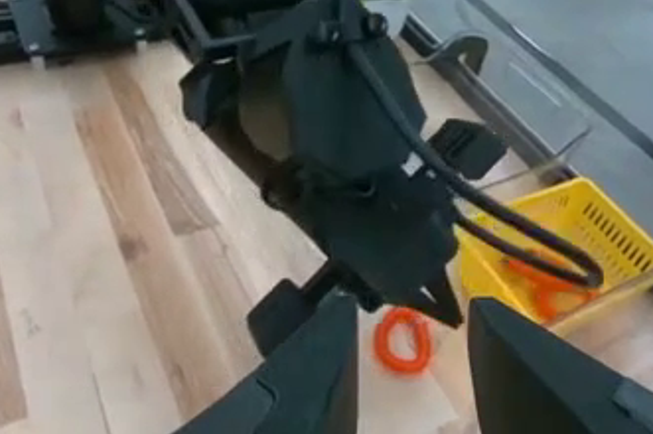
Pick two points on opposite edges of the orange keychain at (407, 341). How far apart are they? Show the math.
True size ≈ 4.2 cm
Edge pixels: (373, 341), (429, 341)
Size in pixels = 429 − 373 = 56 px
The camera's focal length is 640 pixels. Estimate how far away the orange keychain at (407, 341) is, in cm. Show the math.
Distance from the camera = focal length × true size / size in pixels = 640 × 4.2 / 56 = 48.0 cm
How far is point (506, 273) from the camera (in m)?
0.55
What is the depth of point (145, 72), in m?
0.69
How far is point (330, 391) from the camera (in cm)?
7.1
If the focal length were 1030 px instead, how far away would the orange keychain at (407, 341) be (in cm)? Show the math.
Distance from the camera = focal length × true size / size in pixels = 1030 × 4.2 / 56 = 77.2 cm
